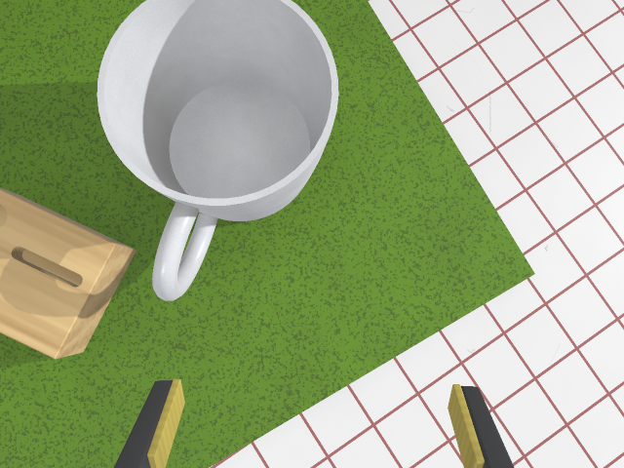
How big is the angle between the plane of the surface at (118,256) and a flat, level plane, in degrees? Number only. 90
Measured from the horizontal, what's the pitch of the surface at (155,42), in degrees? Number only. 86
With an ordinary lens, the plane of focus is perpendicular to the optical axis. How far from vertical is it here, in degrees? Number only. 82
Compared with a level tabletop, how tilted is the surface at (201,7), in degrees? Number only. 87
